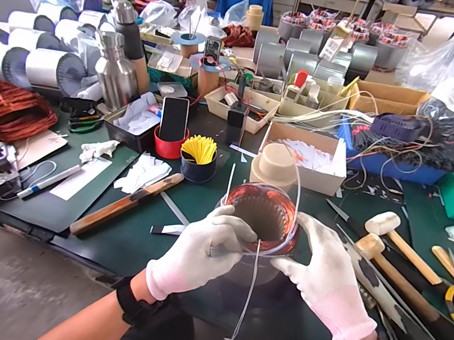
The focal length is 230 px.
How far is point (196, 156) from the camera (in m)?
0.613
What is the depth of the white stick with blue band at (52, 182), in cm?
59.2
